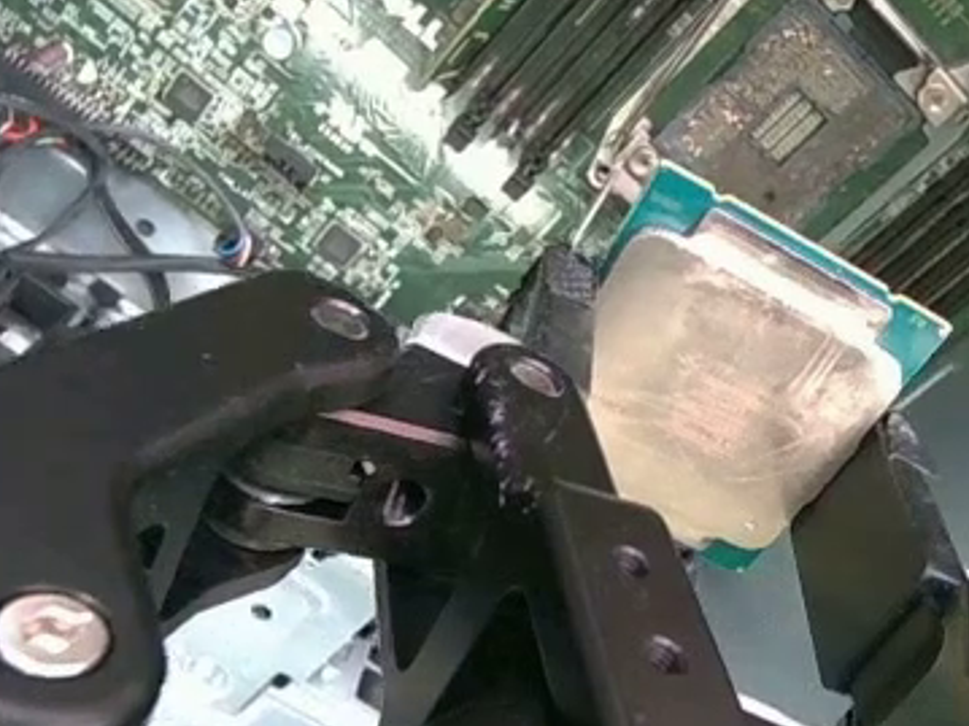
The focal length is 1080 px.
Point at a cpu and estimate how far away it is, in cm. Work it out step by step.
Location: (740, 376)
Edges: (596, 300), (850, 453)
Apparent size = sqrt((850 - 596)**2 + (453 - 300)**2) = 297 px
Actual size ~ 4.1 cm
Distance = focal length * actual size / apparent size = 1080 * 4.1 / 297 = 14.9 cm
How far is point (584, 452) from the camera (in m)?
0.104
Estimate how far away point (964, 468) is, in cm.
30.7
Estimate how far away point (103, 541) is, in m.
0.068
